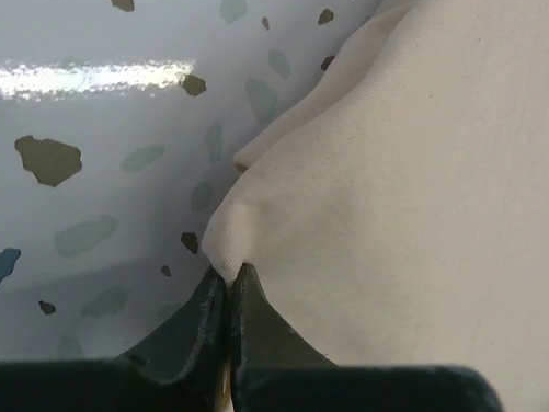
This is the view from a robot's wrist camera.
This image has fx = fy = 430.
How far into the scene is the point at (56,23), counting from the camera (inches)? 5 in.
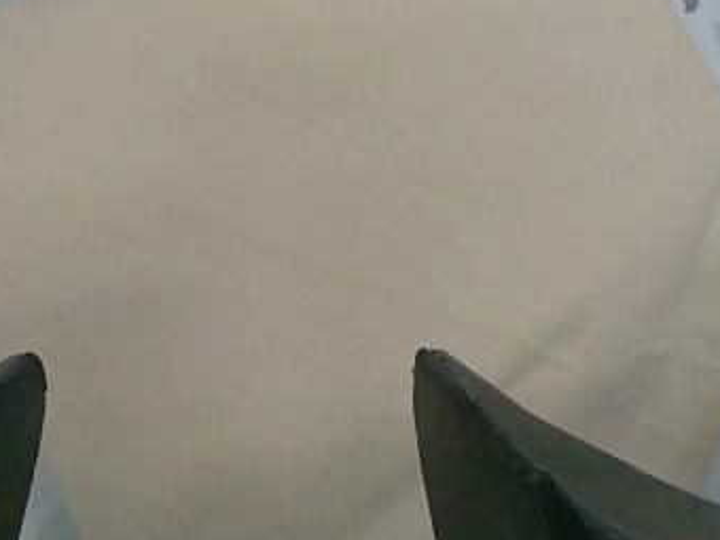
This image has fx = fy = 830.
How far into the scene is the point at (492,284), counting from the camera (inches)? 11 in.
